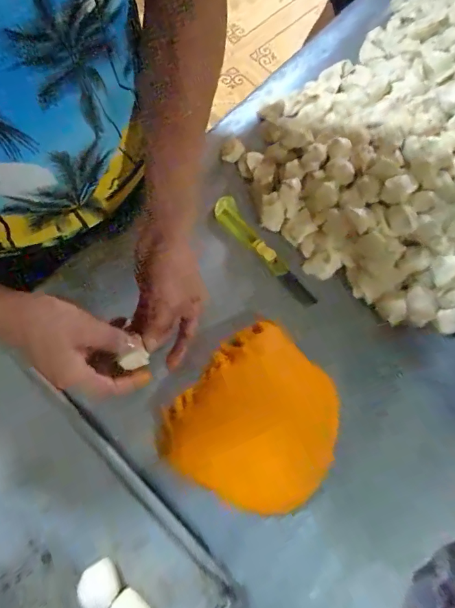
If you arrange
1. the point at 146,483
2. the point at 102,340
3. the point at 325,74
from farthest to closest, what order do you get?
the point at 325,74
the point at 146,483
the point at 102,340

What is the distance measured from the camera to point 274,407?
47.5 centimetres

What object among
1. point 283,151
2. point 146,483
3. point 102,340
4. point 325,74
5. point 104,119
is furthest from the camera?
point 325,74

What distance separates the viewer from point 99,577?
0.412m

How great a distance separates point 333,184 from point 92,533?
476mm

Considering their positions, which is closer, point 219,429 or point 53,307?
point 53,307

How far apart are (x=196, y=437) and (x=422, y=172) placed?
42.0cm

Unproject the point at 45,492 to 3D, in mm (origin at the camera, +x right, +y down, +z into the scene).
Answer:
(-192, 193, 436)

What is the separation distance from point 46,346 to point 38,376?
3.58 inches

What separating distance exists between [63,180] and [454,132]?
491 millimetres

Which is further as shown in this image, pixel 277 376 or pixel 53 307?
pixel 277 376

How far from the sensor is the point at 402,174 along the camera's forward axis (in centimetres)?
47.4

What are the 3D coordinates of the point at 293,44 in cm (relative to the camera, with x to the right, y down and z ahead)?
(30.6, -120.7, 165.8)

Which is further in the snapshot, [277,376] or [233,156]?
[233,156]

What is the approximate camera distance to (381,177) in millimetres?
470

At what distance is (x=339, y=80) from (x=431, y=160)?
20.5 cm

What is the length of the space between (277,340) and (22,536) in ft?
1.095

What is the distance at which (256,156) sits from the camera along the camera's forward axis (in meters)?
0.545

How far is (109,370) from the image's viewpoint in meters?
0.396

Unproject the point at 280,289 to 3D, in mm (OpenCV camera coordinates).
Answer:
(69, -23, 512)

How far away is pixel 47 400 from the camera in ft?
1.487

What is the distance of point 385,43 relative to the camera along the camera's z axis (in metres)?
0.565

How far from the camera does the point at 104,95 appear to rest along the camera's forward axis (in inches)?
13.43
